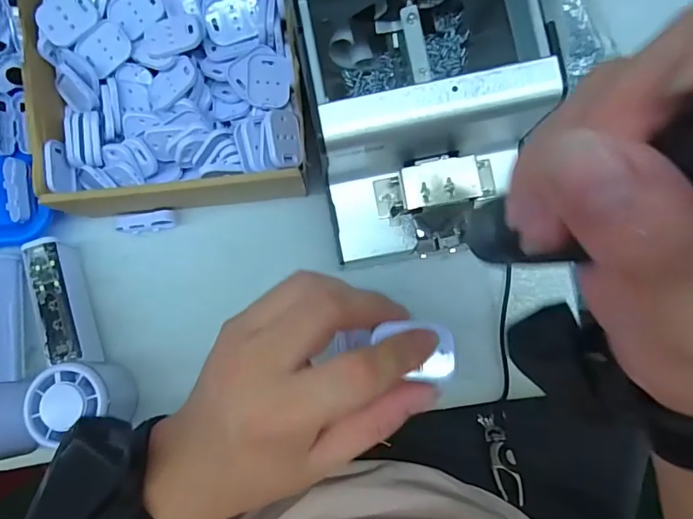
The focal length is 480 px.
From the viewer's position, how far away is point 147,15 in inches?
13.12

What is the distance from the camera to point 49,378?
1.010 feet

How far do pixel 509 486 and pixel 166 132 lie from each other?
0.406m

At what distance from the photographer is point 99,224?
1.218 ft

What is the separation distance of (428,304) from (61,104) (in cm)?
31.8

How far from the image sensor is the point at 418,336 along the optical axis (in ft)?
0.706

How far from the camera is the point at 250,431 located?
0.613 ft

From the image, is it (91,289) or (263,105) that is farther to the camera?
(91,289)

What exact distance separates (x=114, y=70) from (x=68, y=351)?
0.205 meters

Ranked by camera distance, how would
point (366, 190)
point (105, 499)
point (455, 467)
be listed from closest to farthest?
point (105, 499), point (366, 190), point (455, 467)

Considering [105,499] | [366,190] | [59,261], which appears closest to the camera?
[105,499]

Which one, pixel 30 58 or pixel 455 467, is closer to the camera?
pixel 30 58

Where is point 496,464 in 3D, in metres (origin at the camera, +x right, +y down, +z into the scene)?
(0.132, 0.185, 0.437)

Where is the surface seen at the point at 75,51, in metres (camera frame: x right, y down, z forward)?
(-0.197, -0.150, 0.329)

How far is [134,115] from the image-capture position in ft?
1.102

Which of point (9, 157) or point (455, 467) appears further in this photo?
point (455, 467)

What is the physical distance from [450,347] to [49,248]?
299 millimetres

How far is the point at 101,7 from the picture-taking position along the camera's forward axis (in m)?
0.328

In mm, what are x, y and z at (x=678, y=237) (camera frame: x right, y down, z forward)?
(67, -4, 104)

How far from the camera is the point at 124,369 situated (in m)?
0.361

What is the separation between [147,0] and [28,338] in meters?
0.271

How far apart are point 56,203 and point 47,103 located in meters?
0.078

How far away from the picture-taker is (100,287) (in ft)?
1.205
